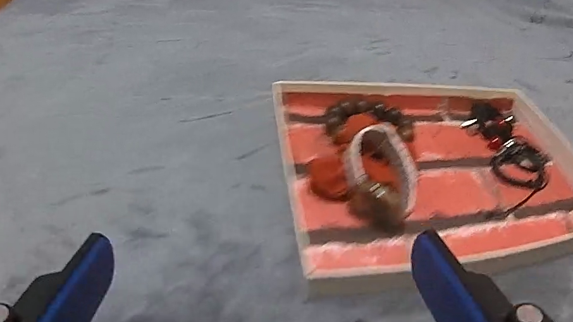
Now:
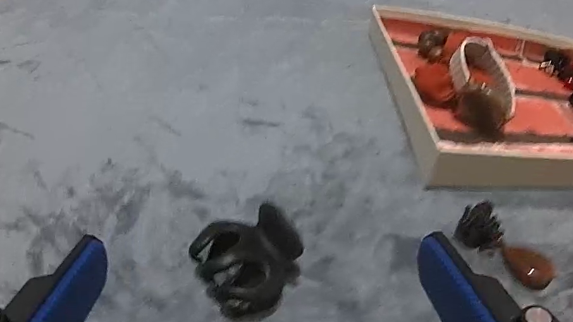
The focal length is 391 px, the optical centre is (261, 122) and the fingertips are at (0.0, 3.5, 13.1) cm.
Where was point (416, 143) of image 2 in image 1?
[300, 250]
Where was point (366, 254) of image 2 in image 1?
out of view
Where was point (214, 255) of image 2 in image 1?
out of view
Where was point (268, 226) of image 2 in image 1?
out of view
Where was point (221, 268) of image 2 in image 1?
out of view
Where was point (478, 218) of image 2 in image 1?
out of view
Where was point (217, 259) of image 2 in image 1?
out of view
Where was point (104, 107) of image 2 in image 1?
[12, 214]
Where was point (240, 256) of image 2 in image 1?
out of view
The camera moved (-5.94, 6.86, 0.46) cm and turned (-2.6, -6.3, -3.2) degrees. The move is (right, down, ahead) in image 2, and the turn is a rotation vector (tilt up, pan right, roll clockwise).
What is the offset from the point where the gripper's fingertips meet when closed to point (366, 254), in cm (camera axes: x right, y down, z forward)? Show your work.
In image 1: out of view, so can't triangulate
Estimated depth ≈ 20.5 cm
Right of the camera ≈ 5.9 cm
Down from the camera ≈ 7.4 cm
Offset = (right, down, depth) − fingertips = (5.9, 7.4, 20.5) − (0.0, 3.5, 13.1) = (5.9, 3.9, 7.4) cm
Between the fingers? no
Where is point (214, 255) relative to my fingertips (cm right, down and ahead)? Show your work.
In image 1: out of view, so can't triangulate
Estimated depth ≈ 17.8 cm
Right of the camera ≈ -2.2 cm
Down from the camera ≈ 6.3 cm
Offset = (right, down, depth) − fingertips = (-2.2, 6.3, 17.8) − (0.0, 3.5, 13.1) = (-2.2, 2.8, 4.7) cm
Between the fingers? no
